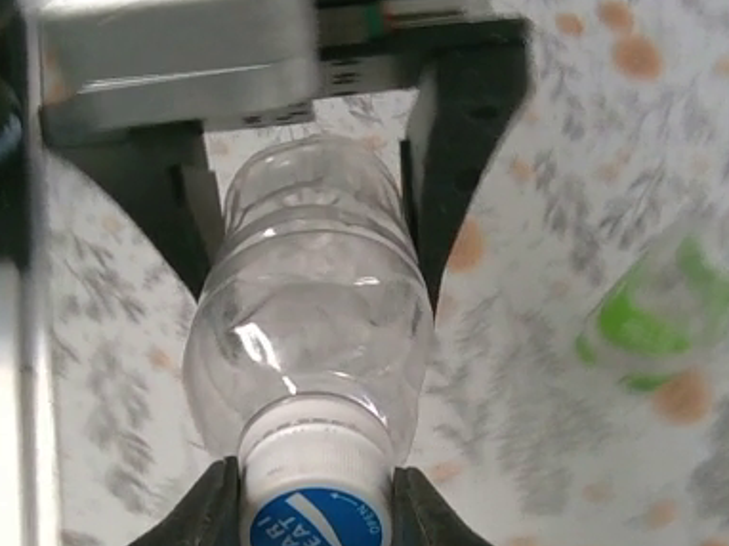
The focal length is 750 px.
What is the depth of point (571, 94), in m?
0.539
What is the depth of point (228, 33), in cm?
11.3
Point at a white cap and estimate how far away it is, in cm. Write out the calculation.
Location: (315, 455)
Edges: (243, 491), (390, 491)
Size in the image = 390 - 243 = 147 px
Real size ~ 2.7 cm
Depth = focal length * real size / size in the image = 750 * 2.7 / 147 = 13.8 cm
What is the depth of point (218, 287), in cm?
17.9
